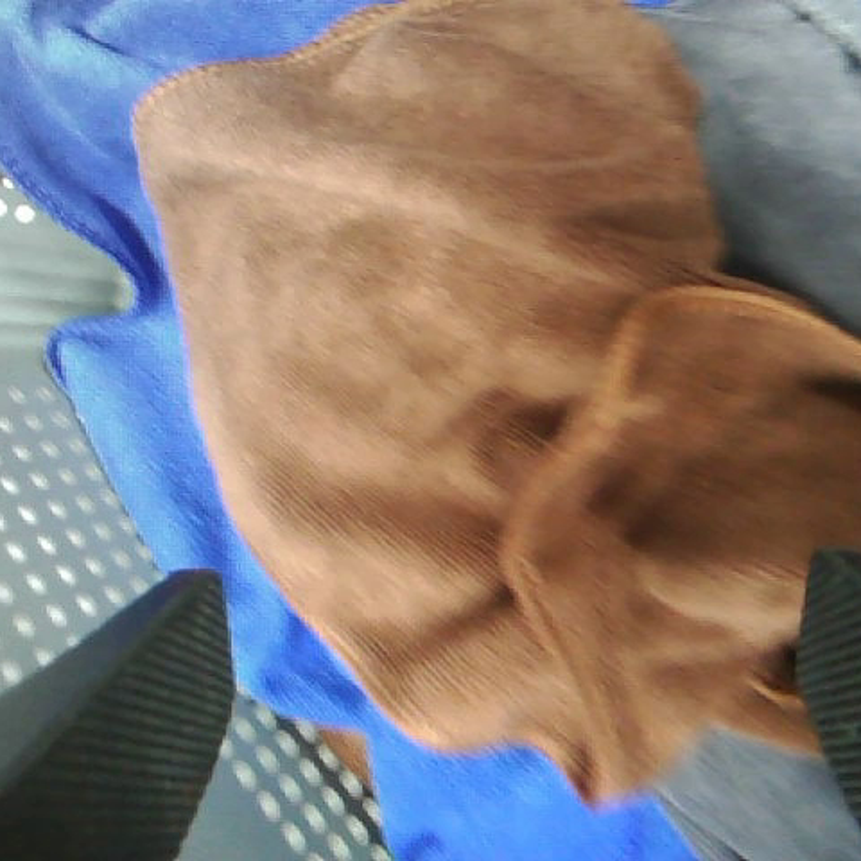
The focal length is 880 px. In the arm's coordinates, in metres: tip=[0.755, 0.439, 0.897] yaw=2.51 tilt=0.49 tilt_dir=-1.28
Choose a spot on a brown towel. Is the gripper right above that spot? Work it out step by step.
Brown towel: pixel (422, 413)
Spot straight below the gripper: (614, 535)
Error right in the image ≈ -0.050 m
Error up in the image ≈ 0.021 m
Image right, in the arm's axes = (cos(yaw), sin(yaw)) = (cos(2.51), sin(2.51)) = (-0.807, 0.590)
Image up, in the arm's axes = (-sin(yaw), cos(yaw)) = (-0.590, -0.807)
Move = error right * image right + error up * image up = -0.050 * (-0.807, 0.590) + 0.021 * (-0.590, -0.807) = (0.028, -0.046) m
Target = tip + move = (0.755, 0.439) + (0.028, -0.046) = (0.783, 0.393) m
Length of the move = sqrt(0.028^2 + (-0.046)^2) = 0.054 m
Lined up (within 0.02 m)? 0.054 >= 0.02, so no
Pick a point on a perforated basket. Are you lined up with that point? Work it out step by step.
Perforated basket: pixel (8, 540)
Spot straight below the gripper: (614, 535)
Error right in the image ≈ -0.169 m
Error up in the image ≈ -0.020 m
Image right, in the arm's axes = (cos(yaw), sin(yaw)) = (cos(2.51), sin(2.51)) = (-0.807, 0.590)
Image up, in the arm's axes = (-sin(yaw), cos(yaw)) = (-0.590, -0.807)
Move = error right * image right + error up * image up = -0.169 * (-0.807, 0.590) + (-0.020) * (-0.590, -0.807) = (0.148, -0.084) m
Target = tip + move = (0.755, 0.439) + (0.148, -0.084) = (0.903, 0.355) m
Length of the move = sqrt(0.148^2 + (-0.084)^2) = 0.170 m
Lined up (within 0.02 m)? 0.170 >= 0.02, so no
